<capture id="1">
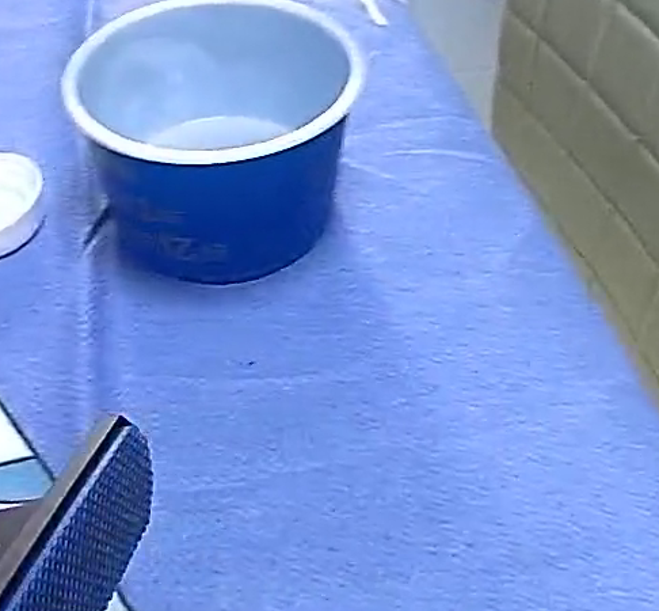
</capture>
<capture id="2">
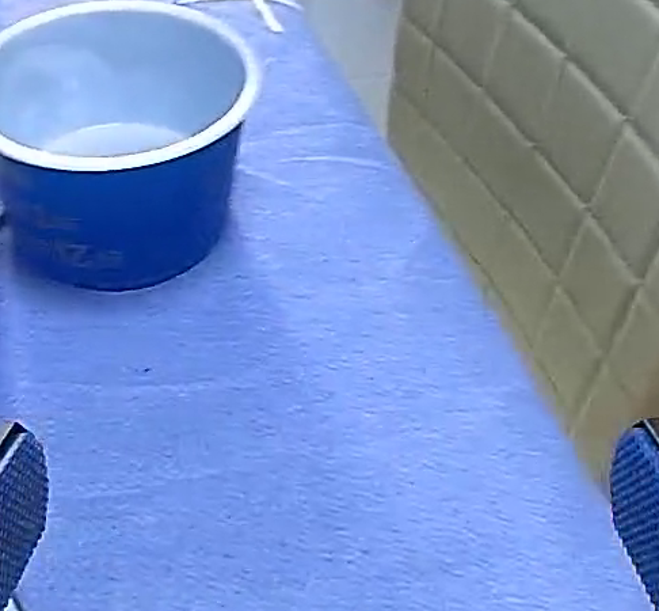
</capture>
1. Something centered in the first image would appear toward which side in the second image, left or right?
Left.
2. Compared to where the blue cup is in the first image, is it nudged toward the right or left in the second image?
Left.
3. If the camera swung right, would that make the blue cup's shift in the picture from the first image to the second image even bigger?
Yes.
